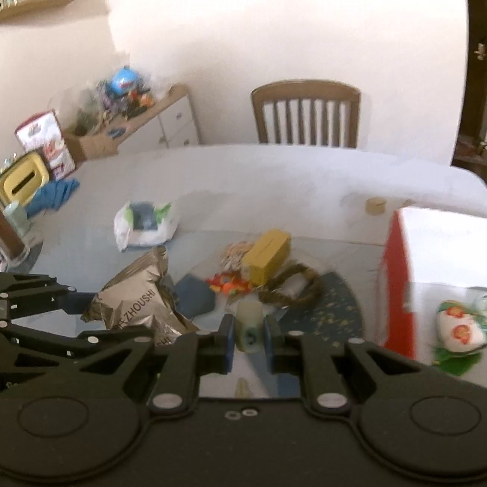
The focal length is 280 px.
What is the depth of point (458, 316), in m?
0.224
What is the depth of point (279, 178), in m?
0.505
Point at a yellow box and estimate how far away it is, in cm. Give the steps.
Position in the image: (270, 251)
Edges: (253, 246), (280, 266)
Apparent size = sqrt((280 - 253)^2 + (266 - 246)^2) = 34 px
Actual size: about 4.2 cm
Distance from the camera = focal length * actual size / apparent size = 280 * 4.2 / 34 = 34.6 cm
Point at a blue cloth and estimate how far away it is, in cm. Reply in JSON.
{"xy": [53, 193], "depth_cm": 58.6}
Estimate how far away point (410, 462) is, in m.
0.032
